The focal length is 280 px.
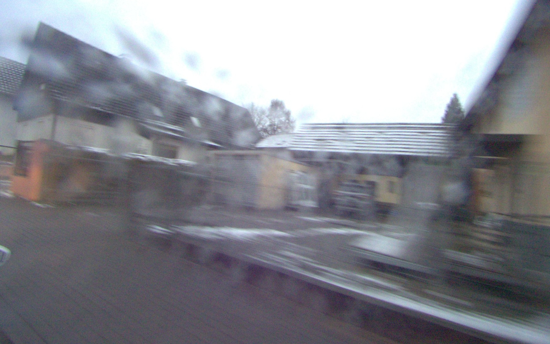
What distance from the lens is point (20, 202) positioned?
24.1ft

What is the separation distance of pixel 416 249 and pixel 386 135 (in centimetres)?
1467

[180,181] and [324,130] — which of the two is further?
[324,130]

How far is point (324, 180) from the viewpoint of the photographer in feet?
66.0

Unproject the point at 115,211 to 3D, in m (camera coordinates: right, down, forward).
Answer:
(-4.42, 0.83, 7.78)

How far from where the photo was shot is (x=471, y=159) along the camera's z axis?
11201mm

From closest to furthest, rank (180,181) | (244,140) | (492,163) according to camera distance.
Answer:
(180,181)
(492,163)
(244,140)

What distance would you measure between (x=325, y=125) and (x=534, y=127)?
1439 centimetres

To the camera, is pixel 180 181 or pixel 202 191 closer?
pixel 202 191

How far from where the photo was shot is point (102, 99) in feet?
59.3

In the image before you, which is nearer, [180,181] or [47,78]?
[180,181]

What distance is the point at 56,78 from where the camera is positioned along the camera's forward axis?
1662 cm

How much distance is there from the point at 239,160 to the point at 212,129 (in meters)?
14.0

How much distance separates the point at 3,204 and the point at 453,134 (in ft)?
66.6

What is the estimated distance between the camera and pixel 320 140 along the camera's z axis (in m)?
19.9

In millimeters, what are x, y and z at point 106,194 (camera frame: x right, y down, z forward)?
(-5514, 450, 9189)

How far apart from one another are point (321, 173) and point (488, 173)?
31.7 feet

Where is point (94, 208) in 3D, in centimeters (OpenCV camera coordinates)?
(-507, 77, 789)

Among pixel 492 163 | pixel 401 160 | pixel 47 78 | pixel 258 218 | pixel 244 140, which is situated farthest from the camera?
pixel 244 140

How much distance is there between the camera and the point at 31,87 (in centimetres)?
1881

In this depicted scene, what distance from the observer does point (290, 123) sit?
6980 cm

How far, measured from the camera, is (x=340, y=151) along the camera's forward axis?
720 inches

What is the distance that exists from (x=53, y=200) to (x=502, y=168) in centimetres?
1513
